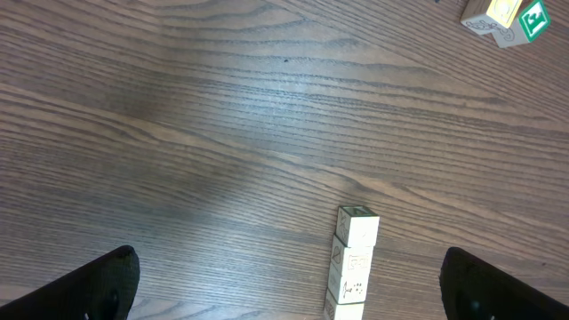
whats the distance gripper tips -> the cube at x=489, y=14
0.293 m
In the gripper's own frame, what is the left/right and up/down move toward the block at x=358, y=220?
right 0.068 m, then down 0.096 m
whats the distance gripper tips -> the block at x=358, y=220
0.187 m
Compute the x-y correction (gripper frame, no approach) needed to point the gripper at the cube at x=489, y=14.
right 0.182 m, then up 0.077 m
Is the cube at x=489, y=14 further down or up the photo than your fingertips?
up
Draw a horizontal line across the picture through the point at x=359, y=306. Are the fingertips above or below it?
above
